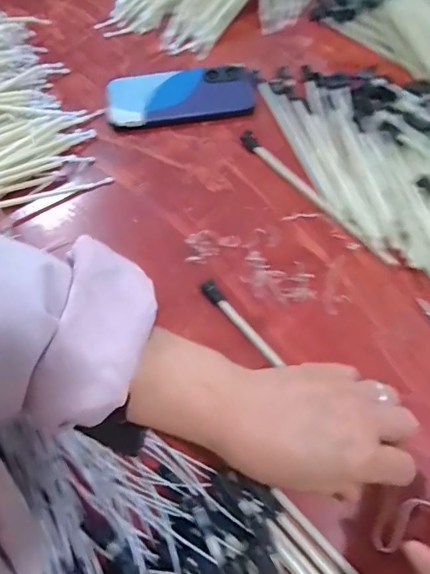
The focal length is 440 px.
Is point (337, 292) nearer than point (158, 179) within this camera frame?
Yes

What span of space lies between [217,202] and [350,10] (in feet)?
1.085

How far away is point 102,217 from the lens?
0.416 meters

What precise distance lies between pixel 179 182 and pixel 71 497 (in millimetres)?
296

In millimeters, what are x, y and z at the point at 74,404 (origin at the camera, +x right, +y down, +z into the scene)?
(-77, 63, 239)

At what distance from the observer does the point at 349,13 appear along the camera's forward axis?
0.546 metres

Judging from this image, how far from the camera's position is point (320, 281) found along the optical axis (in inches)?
15.57

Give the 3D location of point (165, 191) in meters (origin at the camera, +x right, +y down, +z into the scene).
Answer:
(-0.051, -0.099, 0.439)

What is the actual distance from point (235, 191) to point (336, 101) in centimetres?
15.5

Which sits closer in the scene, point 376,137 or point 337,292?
point 337,292

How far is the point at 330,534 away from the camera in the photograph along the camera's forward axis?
0.312m

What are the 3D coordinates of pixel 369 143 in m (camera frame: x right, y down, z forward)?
(0.154, -0.145, 0.443)

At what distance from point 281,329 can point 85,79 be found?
0.391 m

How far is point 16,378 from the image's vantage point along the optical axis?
223 millimetres

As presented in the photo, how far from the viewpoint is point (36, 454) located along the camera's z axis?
1.055 feet

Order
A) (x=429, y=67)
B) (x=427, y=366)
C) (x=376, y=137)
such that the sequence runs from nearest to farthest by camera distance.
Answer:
1. (x=427, y=366)
2. (x=376, y=137)
3. (x=429, y=67)

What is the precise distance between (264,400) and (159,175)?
26.9 centimetres

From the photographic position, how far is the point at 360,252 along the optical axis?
40.8 cm

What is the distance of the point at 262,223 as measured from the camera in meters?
0.425

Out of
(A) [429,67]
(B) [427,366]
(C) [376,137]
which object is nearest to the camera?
(B) [427,366]

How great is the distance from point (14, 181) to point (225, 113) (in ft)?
0.777

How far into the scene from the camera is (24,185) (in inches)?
16.71

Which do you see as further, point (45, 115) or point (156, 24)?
point (156, 24)
